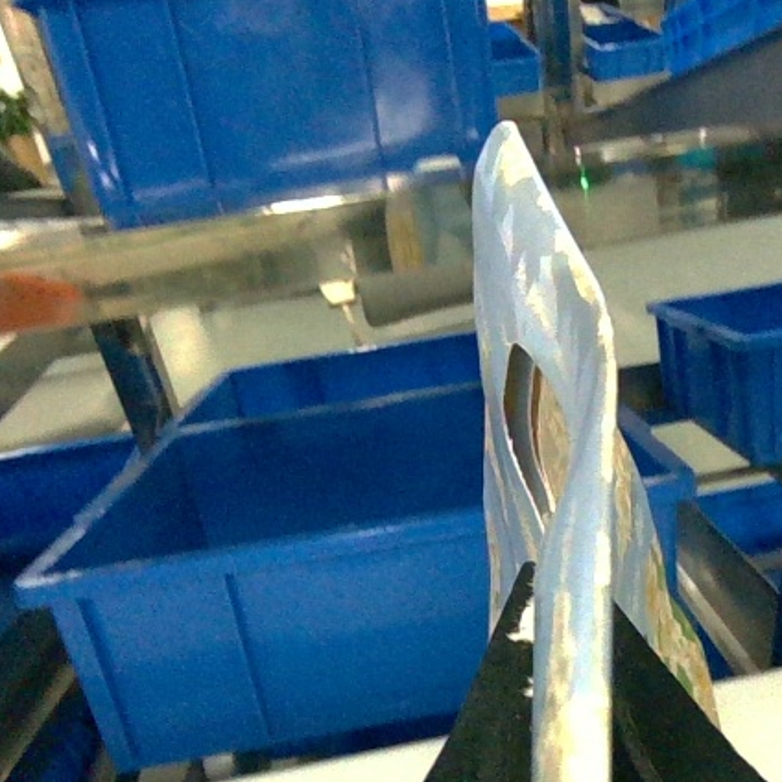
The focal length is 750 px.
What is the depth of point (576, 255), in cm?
9.2
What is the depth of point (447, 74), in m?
0.575
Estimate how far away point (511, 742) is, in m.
0.067
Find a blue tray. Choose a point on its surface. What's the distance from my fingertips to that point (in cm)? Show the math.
Where the fingertips would meet: at (551, 591), depth ≈ 10.0 cm
Blue tray: at (227, 85), depth ≈ 55.9 cm
Ahead = object depth − fingertip depth = 55.9 − 10.0 = 45.9 cm
Right of the fingertips ≈ -20.5 cm
Down from the fingertips ≈ -27.9 cm
Distance = √(ahead² + right² + down²) = √(45.9² + (-20.5)² + (-27.9)²) = 57.5 cm
